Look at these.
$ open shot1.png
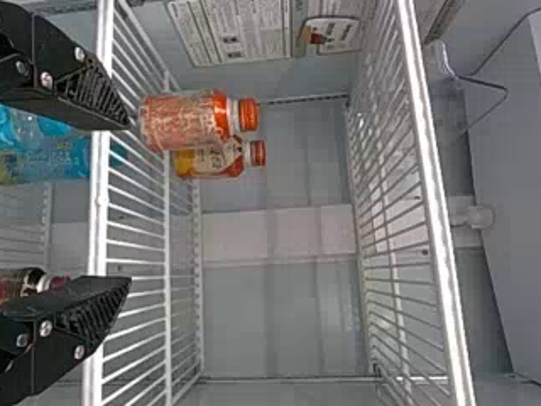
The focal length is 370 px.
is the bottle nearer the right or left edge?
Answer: left
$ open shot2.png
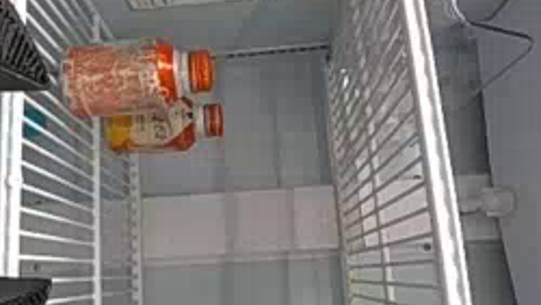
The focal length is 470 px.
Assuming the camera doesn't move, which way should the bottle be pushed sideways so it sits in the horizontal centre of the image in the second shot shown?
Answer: right
